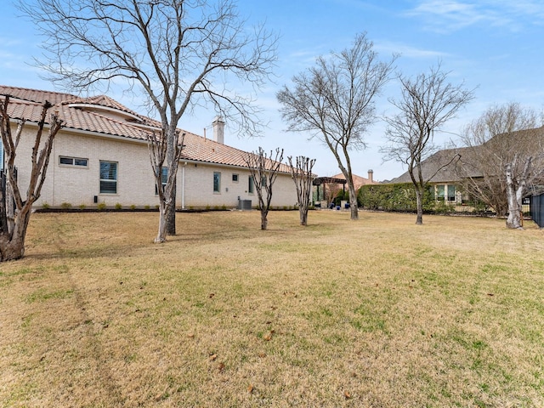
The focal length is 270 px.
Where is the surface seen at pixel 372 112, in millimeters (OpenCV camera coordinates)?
(6940, -6296, 18688)

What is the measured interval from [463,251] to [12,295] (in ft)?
28.4

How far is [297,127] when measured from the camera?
790 inches

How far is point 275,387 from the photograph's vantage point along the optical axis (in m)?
2.02

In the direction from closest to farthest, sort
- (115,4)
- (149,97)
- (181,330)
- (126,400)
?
(126,400), (181,330), (115,4), (149,97)

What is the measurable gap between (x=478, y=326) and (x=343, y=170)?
16721 mm

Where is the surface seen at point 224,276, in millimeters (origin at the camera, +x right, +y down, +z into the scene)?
(-783, 1206, 4500)

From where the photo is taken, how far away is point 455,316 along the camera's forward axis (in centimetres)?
314

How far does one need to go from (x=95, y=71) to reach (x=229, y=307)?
31.7 feet

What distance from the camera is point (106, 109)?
14945mm

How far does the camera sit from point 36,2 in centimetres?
772

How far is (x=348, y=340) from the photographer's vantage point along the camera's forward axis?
2648 mm

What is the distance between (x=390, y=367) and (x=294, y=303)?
4.56 feet

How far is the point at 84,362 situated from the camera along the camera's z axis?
7.35 ft

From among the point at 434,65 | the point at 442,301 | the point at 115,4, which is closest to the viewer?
the point at 442,301

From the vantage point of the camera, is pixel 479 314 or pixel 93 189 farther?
pixel 93 189

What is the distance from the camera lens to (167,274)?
4.57 m

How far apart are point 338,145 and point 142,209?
13315 millimetres

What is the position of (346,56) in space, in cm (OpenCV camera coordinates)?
(478, -947, 1742)

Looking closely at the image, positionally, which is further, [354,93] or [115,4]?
[354,93]

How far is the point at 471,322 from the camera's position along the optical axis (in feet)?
9.84

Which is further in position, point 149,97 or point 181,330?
point 149,97

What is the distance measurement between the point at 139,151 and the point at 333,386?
1445 cm
